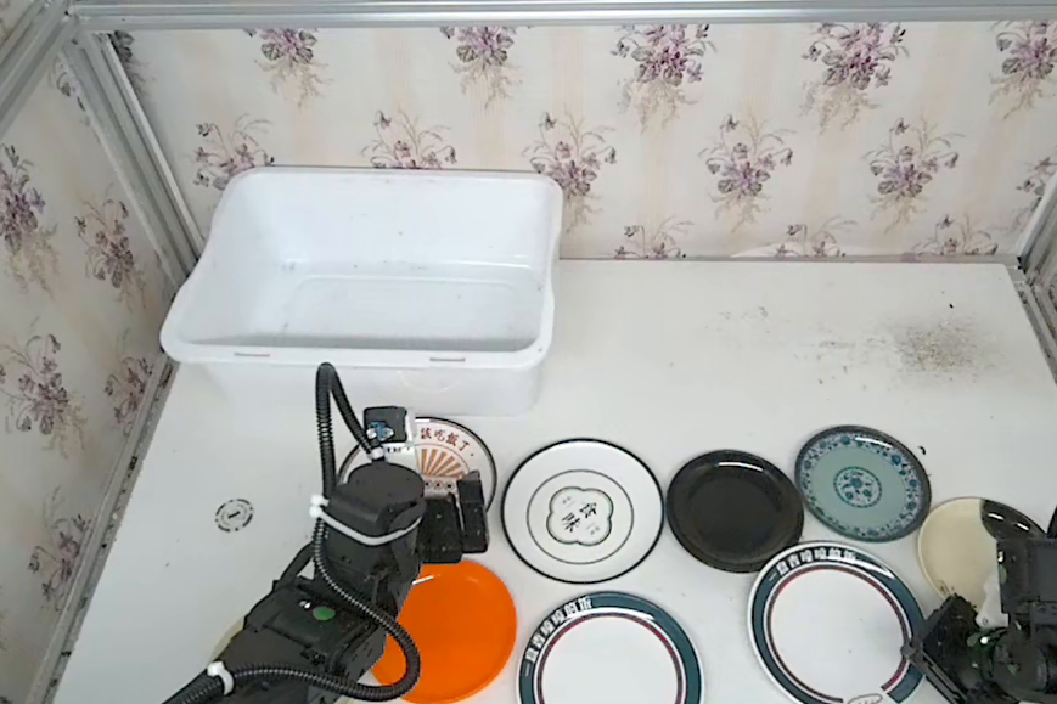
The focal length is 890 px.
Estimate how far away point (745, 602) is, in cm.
89.7
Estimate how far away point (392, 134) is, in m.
1.16
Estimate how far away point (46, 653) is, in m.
0.92
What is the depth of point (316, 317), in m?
1.15
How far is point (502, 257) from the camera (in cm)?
121.1
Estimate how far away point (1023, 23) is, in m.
1.04
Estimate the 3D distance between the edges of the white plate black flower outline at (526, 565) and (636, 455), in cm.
17.6
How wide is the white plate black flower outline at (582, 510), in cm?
17.7
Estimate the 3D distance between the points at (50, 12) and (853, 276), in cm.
101.7
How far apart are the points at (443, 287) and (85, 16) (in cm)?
50.5
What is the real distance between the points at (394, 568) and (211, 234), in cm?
60.1
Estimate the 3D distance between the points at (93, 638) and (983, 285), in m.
1.17
